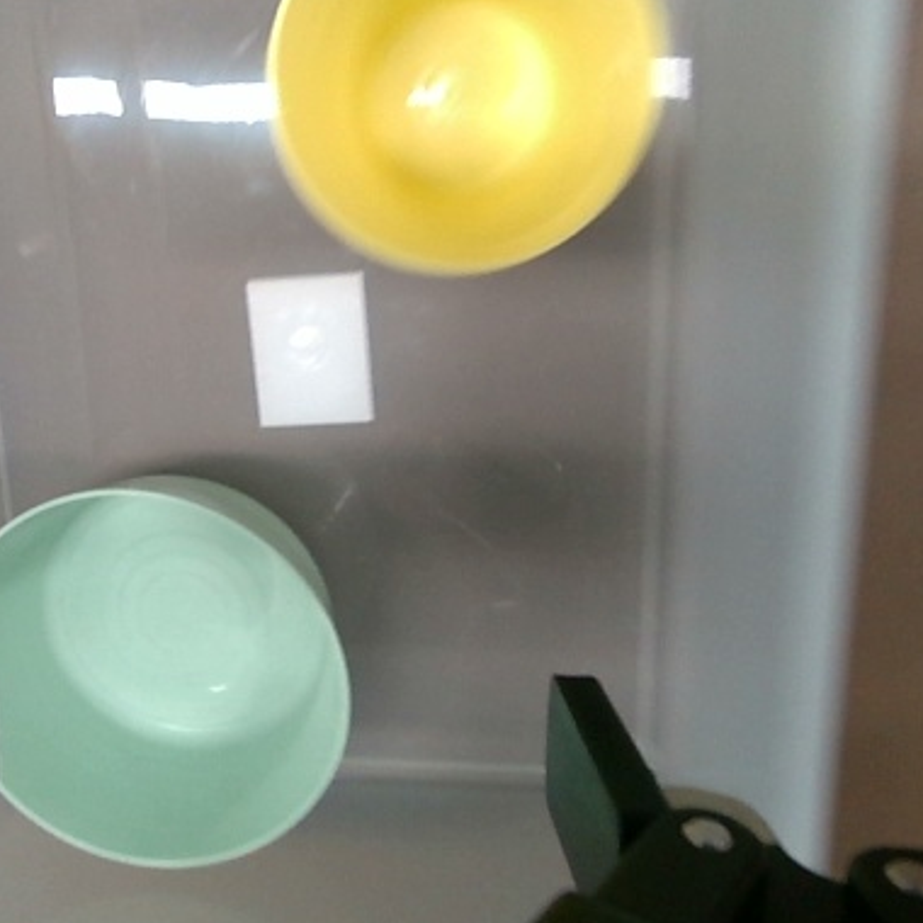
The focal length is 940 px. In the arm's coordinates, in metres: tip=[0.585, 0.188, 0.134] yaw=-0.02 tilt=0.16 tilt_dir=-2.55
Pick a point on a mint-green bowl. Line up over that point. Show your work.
Mint-green bowl: at (149, 627)
Spot straight below the gripper: (358, 491)
Gap right in the picture ≈ -0.071 m
Gap up in the picture ≈ -0.049 m
Picture right, in the arm's axes = (cos(yaw), sin(yaw)) = (cos(-0.02), sin(-0.02)) = (1.000, -0.020)
Picture up, in the arm's axes = (-sin(yaw), cos(yaw)) = (0.020, 1.000)
Move = gap right * picture right + gap up * picture up = -0.071 * (1.000, -0.020) + (-0.049) * (0.020, 1.000) = (-0.072, -0.048) m
New position = tip + move = (0.585, 0.188) + (-0.072, -0.048) = (0.513, 0.140) m
Length of the move = sqrt((-0.072)^2 + (-0.048)^2) = 0.087 m
Lined up to begin with (within 0.02 m)? 0.087 >= 0.02, so no
